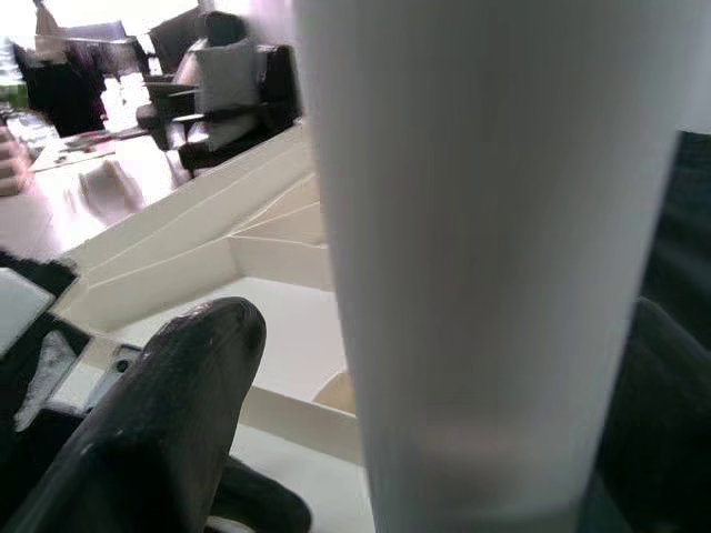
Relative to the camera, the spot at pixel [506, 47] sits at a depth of 4.6 cm.
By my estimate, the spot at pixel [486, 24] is 4.5 cm from the camera.
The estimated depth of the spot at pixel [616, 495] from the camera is 6.2 cm.
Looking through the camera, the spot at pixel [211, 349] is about 7.1 cm away.
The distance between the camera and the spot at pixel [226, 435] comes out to 7.3 cm.
